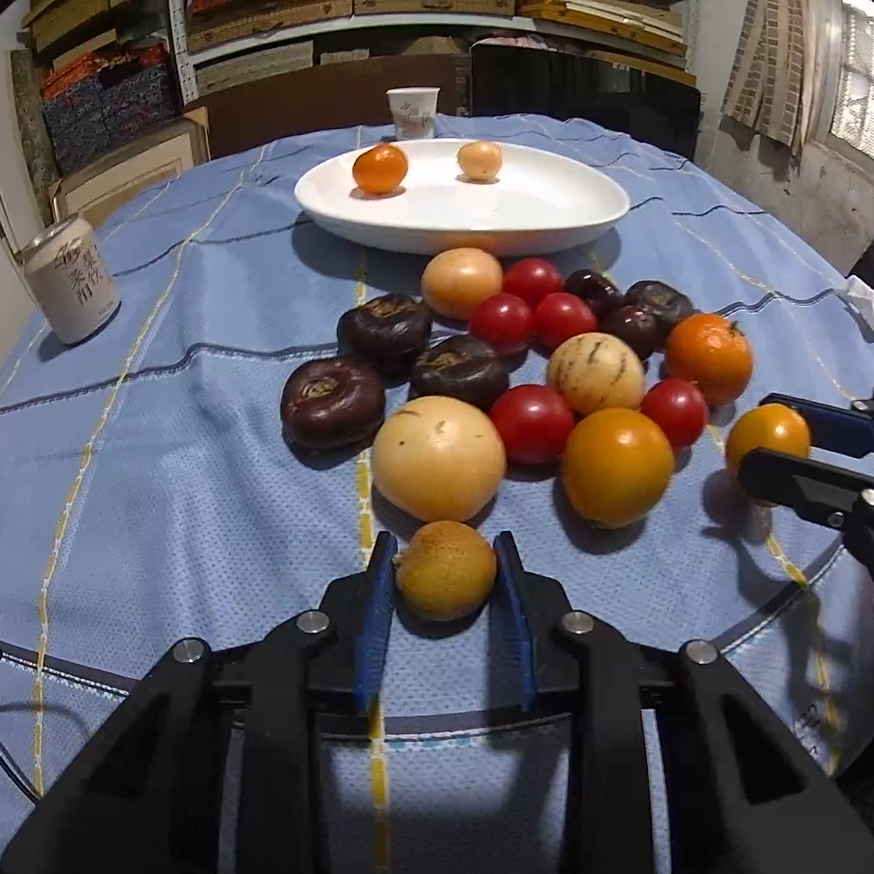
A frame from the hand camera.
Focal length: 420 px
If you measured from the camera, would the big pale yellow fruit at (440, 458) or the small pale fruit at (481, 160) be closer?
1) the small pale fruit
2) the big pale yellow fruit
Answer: 2
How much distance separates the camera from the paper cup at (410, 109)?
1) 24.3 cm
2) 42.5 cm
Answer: 2
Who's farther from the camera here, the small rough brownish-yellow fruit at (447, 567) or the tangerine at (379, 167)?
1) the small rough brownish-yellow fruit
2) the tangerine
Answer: 2
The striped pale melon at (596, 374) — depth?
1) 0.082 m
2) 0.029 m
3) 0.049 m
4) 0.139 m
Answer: 4
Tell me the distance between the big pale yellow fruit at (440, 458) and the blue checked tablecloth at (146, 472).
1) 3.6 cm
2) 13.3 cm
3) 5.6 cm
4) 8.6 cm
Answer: 2
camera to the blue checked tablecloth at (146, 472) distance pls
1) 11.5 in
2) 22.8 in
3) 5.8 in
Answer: 3
